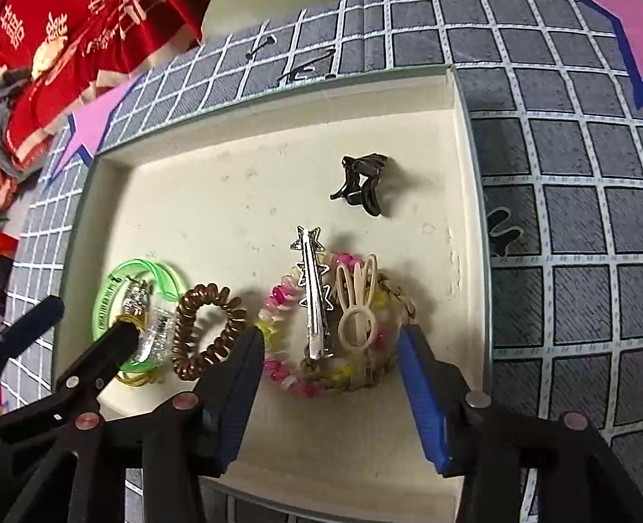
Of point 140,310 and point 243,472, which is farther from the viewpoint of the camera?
point 140,310

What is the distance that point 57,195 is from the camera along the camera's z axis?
1.101ft

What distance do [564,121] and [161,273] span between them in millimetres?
267

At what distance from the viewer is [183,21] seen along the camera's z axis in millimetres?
607

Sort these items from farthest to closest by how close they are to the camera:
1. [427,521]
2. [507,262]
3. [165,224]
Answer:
[165,224] → [507,262] → [427,521]

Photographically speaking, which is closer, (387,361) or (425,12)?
(387,361)

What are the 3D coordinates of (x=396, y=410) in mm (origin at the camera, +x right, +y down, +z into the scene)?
(34, 69, 147)

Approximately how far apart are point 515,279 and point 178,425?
0.485 feet

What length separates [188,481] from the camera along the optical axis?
0.055 meters

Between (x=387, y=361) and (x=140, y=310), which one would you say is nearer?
(x=387, y=361)

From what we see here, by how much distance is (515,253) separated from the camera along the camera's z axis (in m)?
0.147

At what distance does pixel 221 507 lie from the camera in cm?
16.5

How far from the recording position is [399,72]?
15.7 cm

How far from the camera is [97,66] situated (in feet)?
2.366

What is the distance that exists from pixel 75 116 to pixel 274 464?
0.531m

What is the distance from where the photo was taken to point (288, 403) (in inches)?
6.52

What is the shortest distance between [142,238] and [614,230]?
1.000ft

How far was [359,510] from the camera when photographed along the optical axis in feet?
0.379

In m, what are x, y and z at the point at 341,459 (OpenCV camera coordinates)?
(0.009, 0.097, 0.150)

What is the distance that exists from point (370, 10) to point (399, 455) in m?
0.303

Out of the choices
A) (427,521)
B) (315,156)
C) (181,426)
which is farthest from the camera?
(315,156)

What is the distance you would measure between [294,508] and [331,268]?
0.113 meters

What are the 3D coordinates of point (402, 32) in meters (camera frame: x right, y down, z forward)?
(0.058, -0.164, 0.204)
